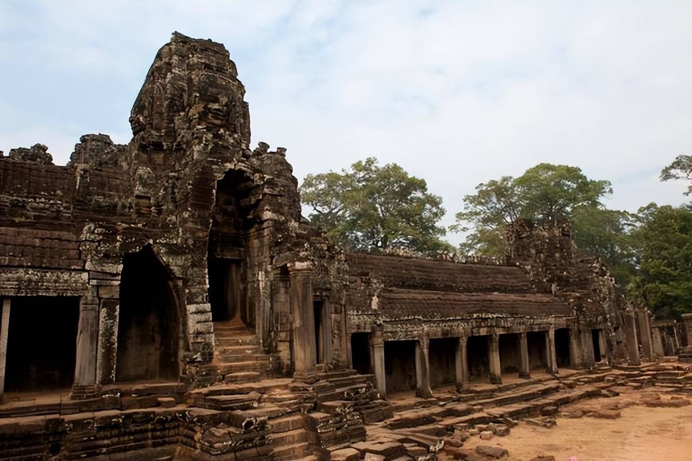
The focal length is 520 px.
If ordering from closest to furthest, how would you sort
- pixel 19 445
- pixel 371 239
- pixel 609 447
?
1. pixel 19 445
2. pixel 609 447
3. pixel 371 239

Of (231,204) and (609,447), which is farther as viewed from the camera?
(231,204)

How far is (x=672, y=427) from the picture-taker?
13891mm

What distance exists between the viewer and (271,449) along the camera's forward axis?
341 inches

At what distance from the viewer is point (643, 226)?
1636 inches

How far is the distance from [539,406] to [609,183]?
117ft

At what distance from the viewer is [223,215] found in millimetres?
13891

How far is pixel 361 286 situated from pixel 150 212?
624 centimetres

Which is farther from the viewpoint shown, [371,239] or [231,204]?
[371,239]

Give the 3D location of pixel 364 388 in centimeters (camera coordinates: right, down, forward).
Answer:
(45, 380, 1248)

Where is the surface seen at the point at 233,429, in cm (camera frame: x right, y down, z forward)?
(-183, 325, 846)

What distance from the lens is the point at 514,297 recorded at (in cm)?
2244

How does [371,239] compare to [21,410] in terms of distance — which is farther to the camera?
[371,239]

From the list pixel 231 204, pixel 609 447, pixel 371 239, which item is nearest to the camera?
pixel 609 447

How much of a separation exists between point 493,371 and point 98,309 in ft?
46.7

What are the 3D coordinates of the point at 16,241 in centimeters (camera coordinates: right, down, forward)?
(-583, 20, 918)

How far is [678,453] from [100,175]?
15.3m

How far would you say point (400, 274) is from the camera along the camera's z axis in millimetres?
20328

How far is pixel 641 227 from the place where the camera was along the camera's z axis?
4241cm

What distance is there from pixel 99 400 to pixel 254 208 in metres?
5.99

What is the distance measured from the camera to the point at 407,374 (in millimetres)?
18219

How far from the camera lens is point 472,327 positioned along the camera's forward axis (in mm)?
18766

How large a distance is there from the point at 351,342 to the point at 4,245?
10404mm
